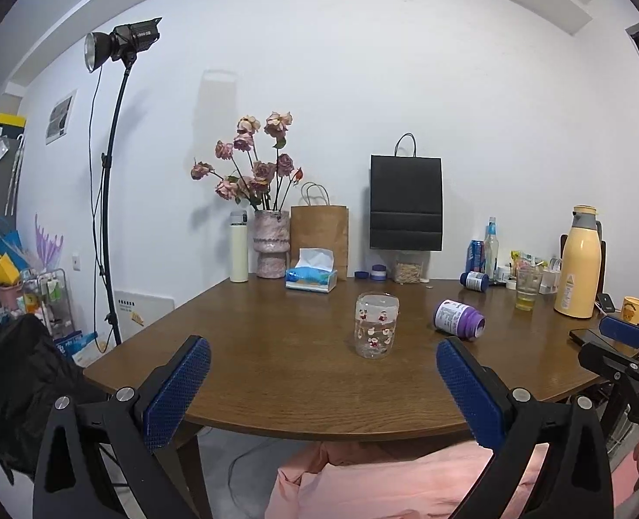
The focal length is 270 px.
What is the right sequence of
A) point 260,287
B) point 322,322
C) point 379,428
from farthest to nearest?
point 260,287, point 322,322, point 379,428

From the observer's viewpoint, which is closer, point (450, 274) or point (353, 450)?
point (353, 450)

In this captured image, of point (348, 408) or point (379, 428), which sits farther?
point (348, 408)

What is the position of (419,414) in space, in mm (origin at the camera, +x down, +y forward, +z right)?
(177, 252, 114)

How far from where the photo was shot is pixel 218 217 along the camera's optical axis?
101.8 centimetres

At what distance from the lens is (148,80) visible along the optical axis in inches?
36.68

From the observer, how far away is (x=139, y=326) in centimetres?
111.8

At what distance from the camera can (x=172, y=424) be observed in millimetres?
68

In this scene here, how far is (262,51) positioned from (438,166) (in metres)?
0.897

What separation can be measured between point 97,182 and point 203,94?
2.459ft

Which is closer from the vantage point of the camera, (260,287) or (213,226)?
(260,287)

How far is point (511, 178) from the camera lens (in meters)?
0.909

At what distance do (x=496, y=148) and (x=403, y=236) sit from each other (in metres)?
0.632

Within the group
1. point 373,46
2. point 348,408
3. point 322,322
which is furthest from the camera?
point 373,46

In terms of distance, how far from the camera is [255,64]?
0.911m

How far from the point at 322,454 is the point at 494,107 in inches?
53.51

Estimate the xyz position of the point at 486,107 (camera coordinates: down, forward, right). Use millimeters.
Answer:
(-671, 870, 733)

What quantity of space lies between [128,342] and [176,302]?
0.791 m

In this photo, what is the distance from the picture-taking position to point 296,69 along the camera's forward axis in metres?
0.907

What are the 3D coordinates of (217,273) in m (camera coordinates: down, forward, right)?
(0.057, 1.053, -0.420)

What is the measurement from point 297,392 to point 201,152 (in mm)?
1028

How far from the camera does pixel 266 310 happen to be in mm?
603

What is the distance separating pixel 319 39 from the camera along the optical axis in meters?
0.877
